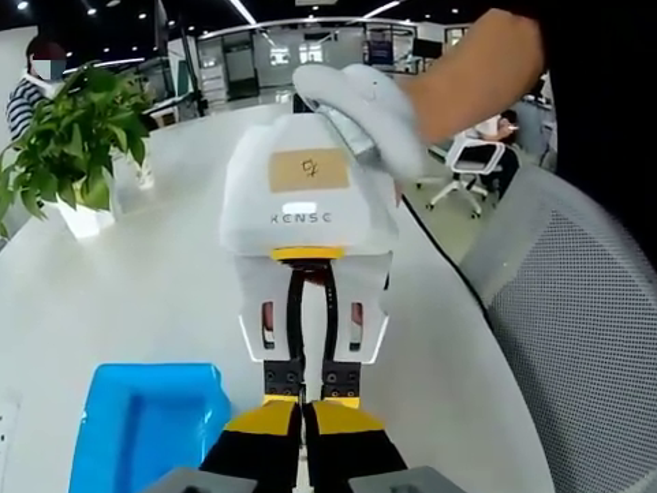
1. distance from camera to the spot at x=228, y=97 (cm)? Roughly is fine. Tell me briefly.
The spot at x=228, y=97 is at a depth of 505 cm.
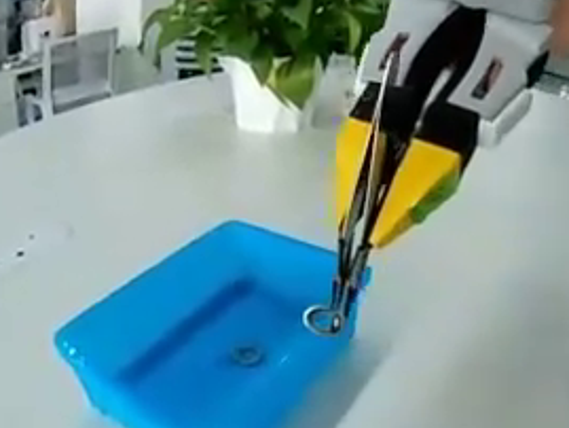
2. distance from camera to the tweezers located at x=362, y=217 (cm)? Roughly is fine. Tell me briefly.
The tweezers located at x=362, y=217 is at a depth of 18 cm.
